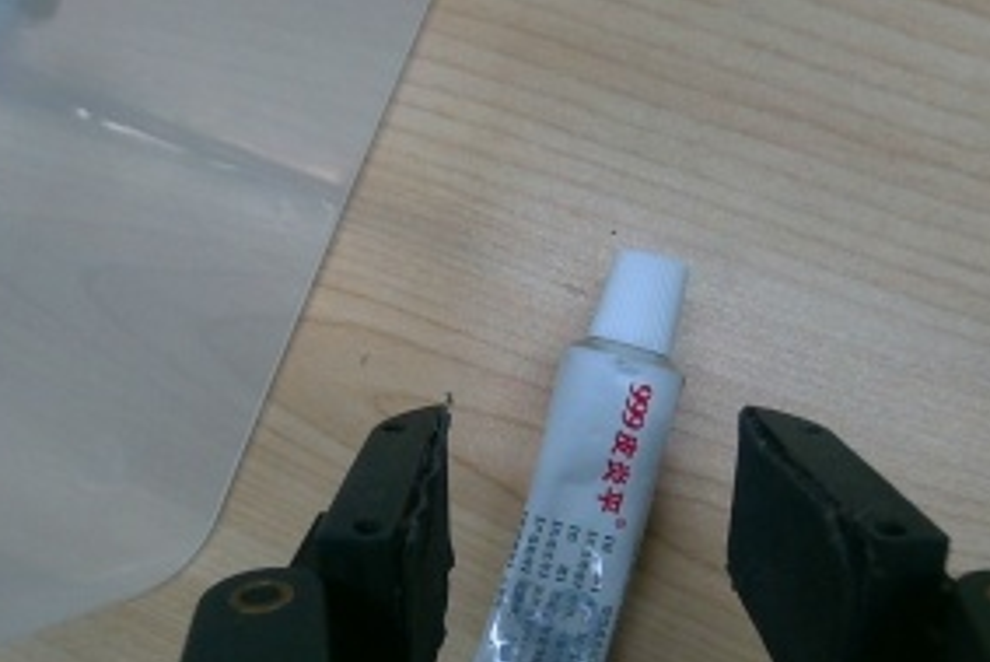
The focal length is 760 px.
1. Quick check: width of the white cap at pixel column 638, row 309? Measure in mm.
14 mm.
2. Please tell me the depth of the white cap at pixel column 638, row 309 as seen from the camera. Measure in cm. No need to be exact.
14 cm.
